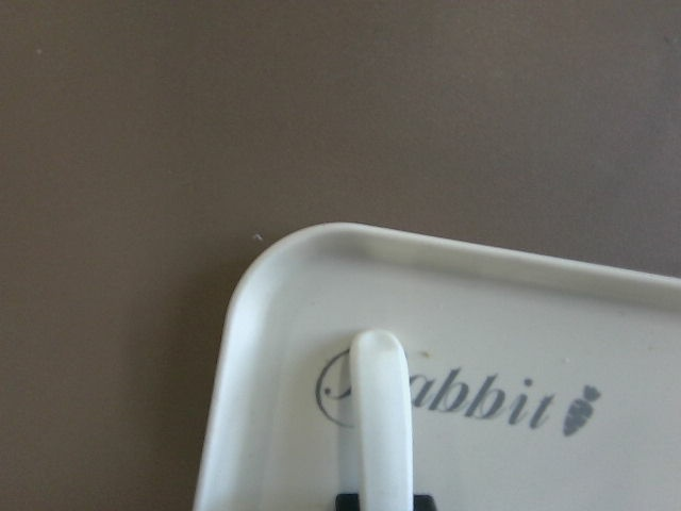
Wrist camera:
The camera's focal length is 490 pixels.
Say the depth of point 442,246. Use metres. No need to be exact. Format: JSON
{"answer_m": 0.15}
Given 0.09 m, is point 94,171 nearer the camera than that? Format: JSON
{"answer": false}
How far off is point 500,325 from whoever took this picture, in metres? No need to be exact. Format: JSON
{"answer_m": 0.16}
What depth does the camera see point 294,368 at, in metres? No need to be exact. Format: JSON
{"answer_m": 0.16}
